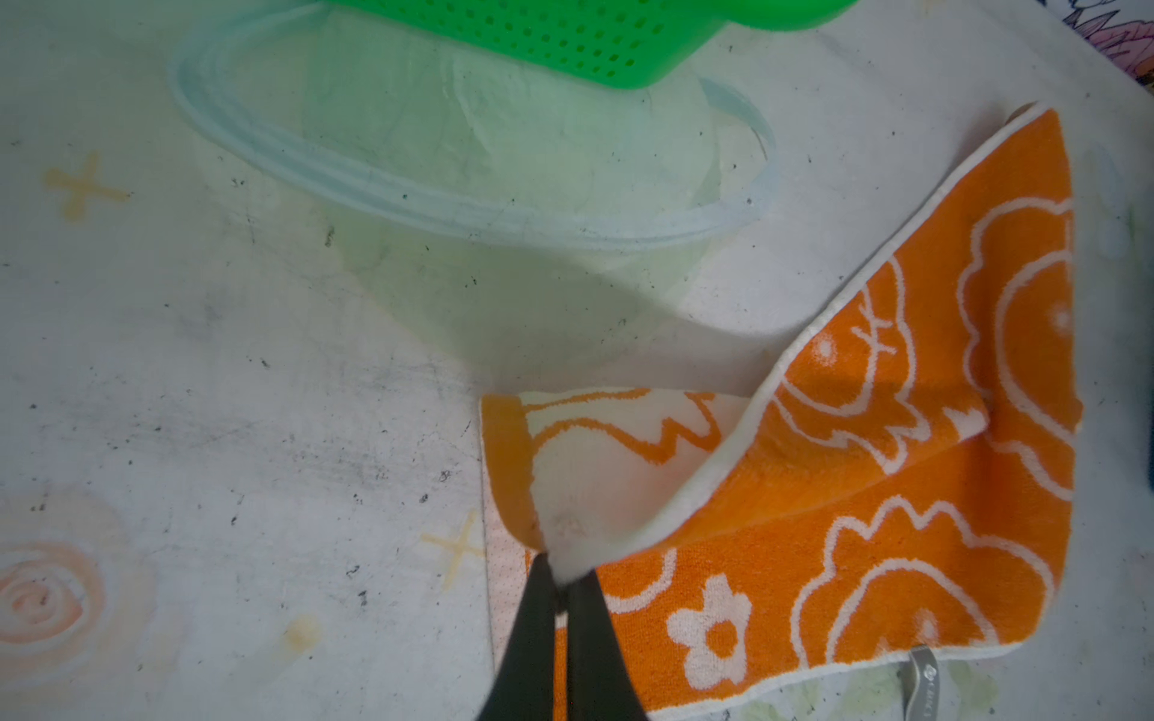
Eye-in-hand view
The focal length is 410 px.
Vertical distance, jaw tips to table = 8.9 centimetres
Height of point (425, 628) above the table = 0.0 centimetres
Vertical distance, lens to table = 18.2 centimetres
